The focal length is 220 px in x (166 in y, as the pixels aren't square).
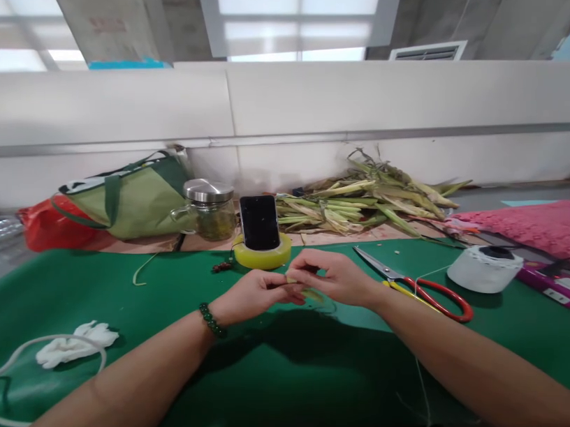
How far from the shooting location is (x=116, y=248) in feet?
1.670

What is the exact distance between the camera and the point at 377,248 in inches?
20.02

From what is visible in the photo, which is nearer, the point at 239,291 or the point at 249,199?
the point at 239,291

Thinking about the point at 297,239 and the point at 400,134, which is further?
the point at 400,134

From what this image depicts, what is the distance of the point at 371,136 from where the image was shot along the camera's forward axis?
28.01 inches

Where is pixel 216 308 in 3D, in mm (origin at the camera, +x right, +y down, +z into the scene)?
(-79, 145, 236)

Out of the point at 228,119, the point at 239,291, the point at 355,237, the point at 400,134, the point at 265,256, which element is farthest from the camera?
the point at 400,134

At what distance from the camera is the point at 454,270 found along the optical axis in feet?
1.351

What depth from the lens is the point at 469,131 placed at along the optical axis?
0.772 metres

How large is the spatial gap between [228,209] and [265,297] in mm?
306

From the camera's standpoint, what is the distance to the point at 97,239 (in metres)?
0.535

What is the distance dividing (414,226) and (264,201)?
1.461ft

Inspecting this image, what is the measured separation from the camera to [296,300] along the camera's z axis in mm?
304

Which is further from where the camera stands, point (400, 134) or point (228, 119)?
point (400, 134)

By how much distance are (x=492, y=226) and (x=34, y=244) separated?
1096 millimetres

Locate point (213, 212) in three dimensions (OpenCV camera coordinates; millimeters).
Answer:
(-167, -2, 489)

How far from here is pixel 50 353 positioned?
0.236 m

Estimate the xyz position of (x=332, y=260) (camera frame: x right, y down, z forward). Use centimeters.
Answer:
(5.8, 7.7, 27.0)

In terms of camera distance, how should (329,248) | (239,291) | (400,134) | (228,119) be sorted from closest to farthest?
(239,291) → (329,248) → (228,119) → (400,134)

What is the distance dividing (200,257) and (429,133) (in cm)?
83.5

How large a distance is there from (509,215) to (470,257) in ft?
1.096

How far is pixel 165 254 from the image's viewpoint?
0.460 meters

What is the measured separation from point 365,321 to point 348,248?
20.6cm
